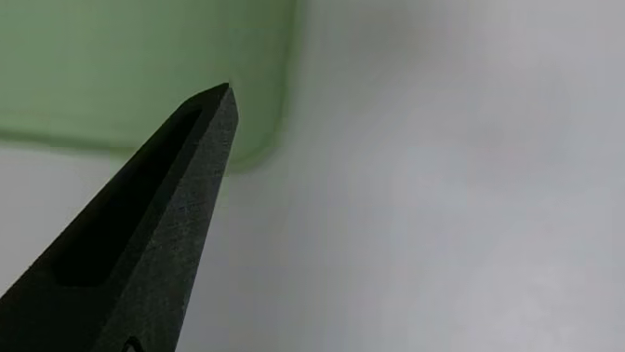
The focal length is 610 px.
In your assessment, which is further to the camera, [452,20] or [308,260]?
[308,260]

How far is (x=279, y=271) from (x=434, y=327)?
0.297 ft

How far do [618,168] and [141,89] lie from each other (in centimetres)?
26.5

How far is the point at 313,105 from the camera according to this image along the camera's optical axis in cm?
33.4

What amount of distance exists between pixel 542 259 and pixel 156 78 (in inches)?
9.19

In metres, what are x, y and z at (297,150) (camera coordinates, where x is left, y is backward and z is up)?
(0.007, -0.337, 0.014)

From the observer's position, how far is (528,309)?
322 millimetres

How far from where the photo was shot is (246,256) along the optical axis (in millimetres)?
346

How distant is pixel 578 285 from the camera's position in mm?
317

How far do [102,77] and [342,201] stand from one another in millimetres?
148

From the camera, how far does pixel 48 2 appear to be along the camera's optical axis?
13.84 inches

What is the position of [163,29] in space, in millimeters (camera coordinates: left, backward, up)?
(80, -343, 81)

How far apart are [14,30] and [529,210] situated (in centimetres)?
30.0

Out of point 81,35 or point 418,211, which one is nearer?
point 418,211

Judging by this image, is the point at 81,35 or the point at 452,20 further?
the point at 81,35

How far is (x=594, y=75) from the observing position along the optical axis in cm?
30.8

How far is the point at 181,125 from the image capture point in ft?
0.36

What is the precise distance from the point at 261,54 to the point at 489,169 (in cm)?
14.0

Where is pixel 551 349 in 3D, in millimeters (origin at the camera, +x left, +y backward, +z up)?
(-130, -322, -96)

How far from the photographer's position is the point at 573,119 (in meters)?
0.31

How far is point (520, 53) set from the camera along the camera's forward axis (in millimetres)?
314

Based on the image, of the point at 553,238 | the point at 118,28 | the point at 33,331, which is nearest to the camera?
the point at 33,331

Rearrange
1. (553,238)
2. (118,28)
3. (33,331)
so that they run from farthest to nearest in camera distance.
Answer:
(118,28), (553,238), (33,331)
